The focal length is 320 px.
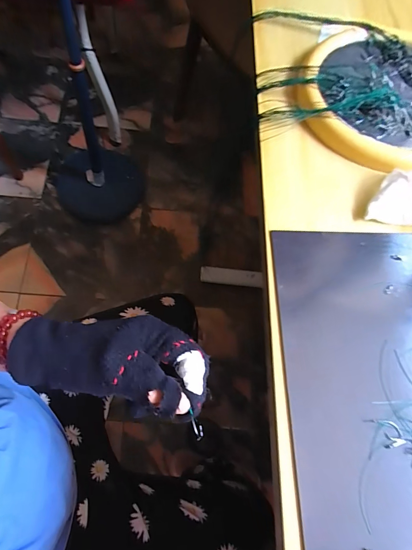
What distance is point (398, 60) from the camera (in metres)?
0.392

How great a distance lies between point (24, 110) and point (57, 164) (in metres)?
0.302

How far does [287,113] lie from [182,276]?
83.3 centimetres

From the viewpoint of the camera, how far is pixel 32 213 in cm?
118.6

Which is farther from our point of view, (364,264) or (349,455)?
(364,264)

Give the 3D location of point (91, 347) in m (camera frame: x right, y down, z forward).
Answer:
(-0.086, 0.055, 0.216)

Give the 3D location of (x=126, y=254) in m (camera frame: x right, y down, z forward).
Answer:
(-0.307, -0.063, 1.148)

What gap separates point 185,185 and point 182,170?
0.070 meters

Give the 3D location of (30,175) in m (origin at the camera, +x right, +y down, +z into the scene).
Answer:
(-0.707, -0.381, 1.220)

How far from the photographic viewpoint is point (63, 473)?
345 millimetres

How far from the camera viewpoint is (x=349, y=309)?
10.84 inches

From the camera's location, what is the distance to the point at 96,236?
116.4cm

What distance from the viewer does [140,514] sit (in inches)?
16.00

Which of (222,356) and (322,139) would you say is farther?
(222,356)

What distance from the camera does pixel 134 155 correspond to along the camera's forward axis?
1365 mm

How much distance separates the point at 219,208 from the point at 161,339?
1.162 metres

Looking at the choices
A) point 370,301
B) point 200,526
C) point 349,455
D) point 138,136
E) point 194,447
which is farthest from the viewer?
point 138,136

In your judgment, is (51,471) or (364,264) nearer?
(364,264)

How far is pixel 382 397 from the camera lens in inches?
9.65

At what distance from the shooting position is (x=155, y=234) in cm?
117.9

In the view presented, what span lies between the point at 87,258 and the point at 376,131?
0.990 metres

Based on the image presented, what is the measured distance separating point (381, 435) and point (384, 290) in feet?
0.375

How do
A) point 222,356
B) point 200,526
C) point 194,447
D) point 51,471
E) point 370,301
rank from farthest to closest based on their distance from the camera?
1. point 222,356
2. point 194,447
3. point 200,526
4. point 51,471
5. point 370,301
